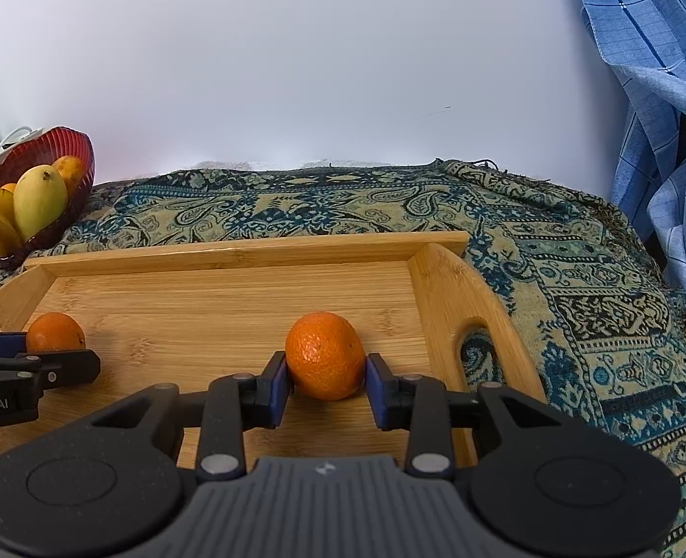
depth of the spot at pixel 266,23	0.393 meters.
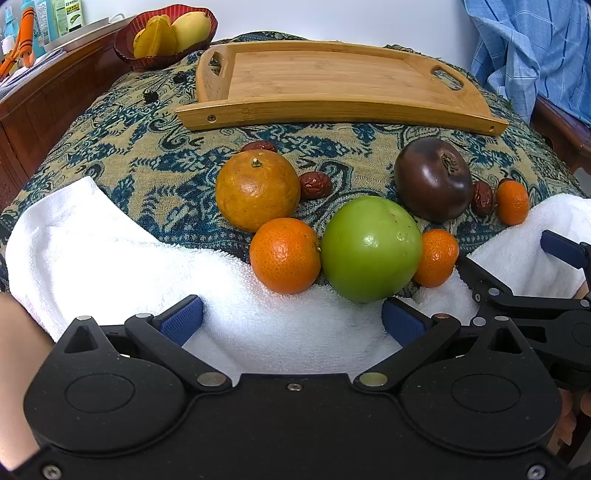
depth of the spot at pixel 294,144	0.234 meters.
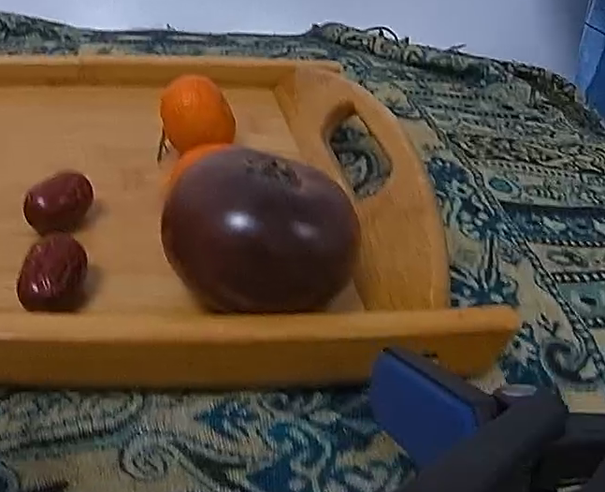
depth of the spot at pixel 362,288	0.259 meters.
